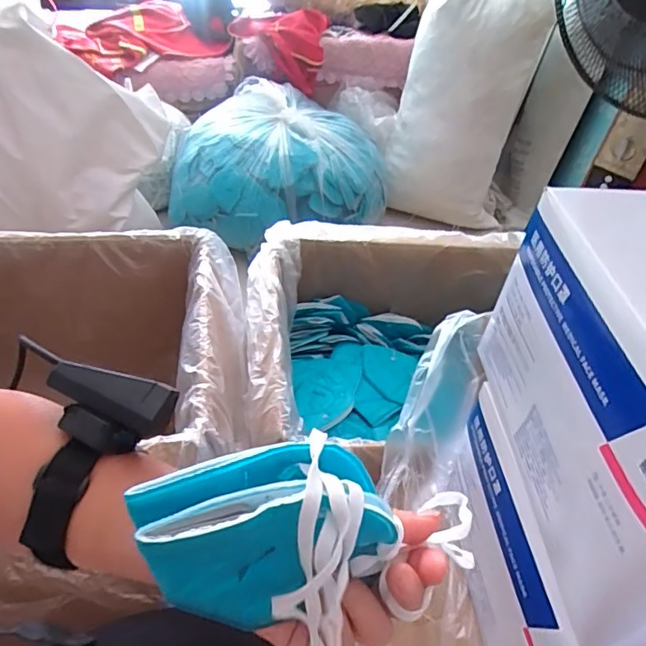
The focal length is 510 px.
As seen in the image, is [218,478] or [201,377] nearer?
[218,478]

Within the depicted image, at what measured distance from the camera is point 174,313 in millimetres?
898

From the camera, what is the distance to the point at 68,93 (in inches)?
45.00

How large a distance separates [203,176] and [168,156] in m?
0.20

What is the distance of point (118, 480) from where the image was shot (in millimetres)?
288

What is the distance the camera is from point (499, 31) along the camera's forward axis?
164.5 centimetres

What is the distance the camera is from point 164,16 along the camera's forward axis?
190.7cm

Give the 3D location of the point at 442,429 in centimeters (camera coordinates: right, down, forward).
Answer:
(11.8, 10.4, 51.7)

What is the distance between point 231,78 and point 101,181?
846 mm

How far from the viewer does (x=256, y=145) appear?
1583mm

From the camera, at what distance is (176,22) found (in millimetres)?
1934

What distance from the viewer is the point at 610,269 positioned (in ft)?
1.08

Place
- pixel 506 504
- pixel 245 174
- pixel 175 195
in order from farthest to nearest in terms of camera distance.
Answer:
pixel 175 195 > pixel 245 174 > pixel 506 504

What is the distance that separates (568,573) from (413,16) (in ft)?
7.07

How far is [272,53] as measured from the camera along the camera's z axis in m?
1.81

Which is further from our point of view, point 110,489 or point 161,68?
point 161,68

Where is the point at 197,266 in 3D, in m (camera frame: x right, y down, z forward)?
(-0.206, -0.094, 0.827)

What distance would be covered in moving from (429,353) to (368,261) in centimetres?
40.7

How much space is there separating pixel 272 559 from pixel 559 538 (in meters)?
0.22

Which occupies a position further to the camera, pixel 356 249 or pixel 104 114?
pixel 104 114

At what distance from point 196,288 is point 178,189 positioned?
1.03m

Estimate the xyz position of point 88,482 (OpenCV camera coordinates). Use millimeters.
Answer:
(-131, 88, 284)

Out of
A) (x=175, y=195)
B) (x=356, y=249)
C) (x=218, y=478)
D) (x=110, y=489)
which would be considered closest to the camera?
(x=218, y=478)
